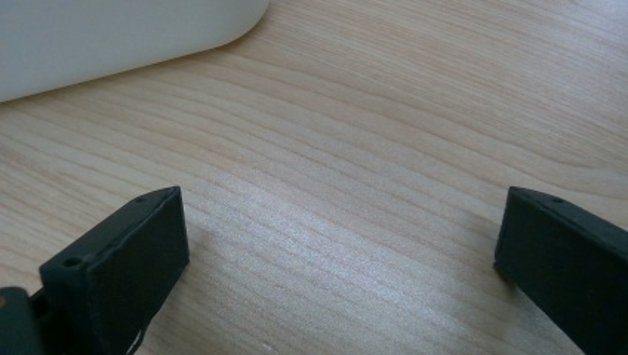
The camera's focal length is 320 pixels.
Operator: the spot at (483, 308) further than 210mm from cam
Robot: No.
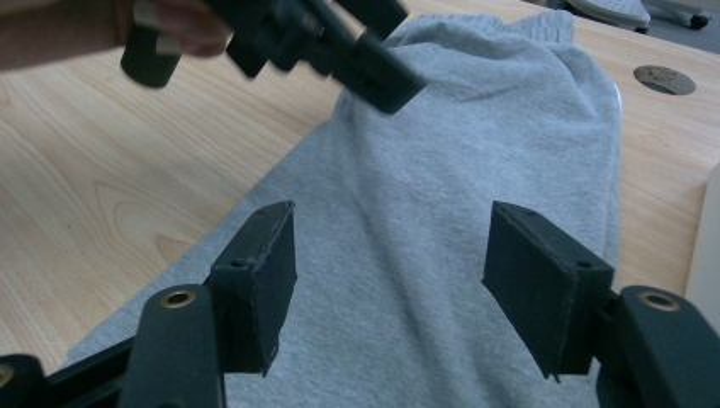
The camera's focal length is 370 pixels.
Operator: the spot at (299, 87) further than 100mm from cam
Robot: Yes.
